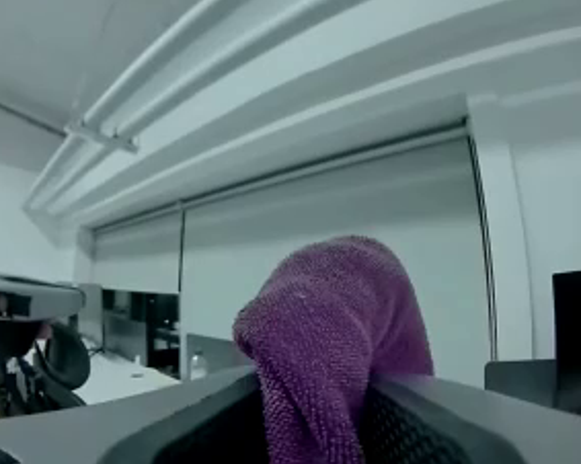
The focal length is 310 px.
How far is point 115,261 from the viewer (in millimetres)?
2518

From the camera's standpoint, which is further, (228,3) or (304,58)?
(304,58)

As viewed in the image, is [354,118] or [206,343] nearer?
[354,118]

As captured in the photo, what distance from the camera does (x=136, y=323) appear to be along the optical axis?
1649 millimetres

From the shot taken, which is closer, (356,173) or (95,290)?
(356,173)

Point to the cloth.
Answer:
[329, 393]

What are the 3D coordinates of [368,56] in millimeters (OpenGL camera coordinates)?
(267, 615, -963)

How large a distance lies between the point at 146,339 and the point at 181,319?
0.286 meters

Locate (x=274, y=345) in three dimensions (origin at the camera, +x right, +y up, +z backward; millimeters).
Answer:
(-5, -33, -88)

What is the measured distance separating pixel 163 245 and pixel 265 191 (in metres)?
0.966

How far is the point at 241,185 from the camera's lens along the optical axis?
5.350 feet

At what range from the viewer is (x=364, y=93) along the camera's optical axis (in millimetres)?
1056

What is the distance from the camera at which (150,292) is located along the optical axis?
6.888 ft

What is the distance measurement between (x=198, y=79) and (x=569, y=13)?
4.318 ft

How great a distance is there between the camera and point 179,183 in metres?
1.714

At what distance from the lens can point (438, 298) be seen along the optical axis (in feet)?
3.283

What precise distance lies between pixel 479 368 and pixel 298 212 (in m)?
0.958

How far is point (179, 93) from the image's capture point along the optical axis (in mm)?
1177
